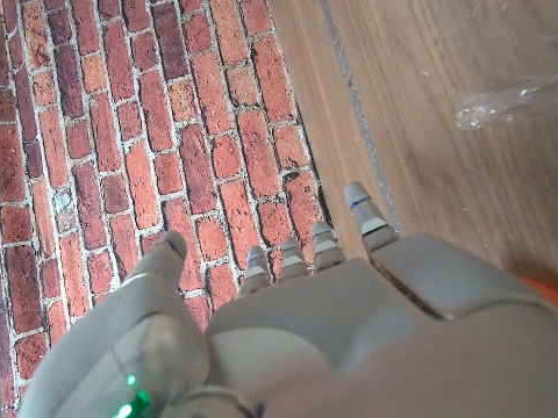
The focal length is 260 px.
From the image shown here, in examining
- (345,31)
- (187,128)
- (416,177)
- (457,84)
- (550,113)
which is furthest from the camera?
(187,128)

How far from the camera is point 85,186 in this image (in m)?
0.56

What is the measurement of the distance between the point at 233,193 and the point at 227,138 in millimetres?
112

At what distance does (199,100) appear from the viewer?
573 millimetres

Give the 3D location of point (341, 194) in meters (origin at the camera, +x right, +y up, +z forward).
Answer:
(0.096, 0.021, 0.424)

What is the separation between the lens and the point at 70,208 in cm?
56.2

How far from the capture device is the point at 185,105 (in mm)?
573

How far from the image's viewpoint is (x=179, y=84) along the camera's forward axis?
0.58 metres

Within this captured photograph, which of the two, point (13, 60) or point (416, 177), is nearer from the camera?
point (416, 177)

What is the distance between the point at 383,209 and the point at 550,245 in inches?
6.32

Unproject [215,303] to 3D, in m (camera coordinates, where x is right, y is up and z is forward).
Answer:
(-0.135, -0.184, 0.529)

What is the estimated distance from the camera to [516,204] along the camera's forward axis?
139 mm

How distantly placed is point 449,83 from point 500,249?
8.9 centimetres

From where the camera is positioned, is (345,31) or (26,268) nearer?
(345,31)

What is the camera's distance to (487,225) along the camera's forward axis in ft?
0.52

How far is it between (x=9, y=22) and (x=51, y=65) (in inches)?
7.18

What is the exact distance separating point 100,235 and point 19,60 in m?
0.49

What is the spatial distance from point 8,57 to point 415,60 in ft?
3.10

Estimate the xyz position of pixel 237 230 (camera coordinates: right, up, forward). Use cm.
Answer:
(-9.0, -4.2, 54.2)

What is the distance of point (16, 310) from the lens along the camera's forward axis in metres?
0.53

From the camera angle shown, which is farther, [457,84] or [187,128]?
[187,128]

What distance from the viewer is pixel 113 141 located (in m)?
0.57

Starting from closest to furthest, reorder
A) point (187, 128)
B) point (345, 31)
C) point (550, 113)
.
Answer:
point (550, 113) → point (345, 31) → point (187, 128)
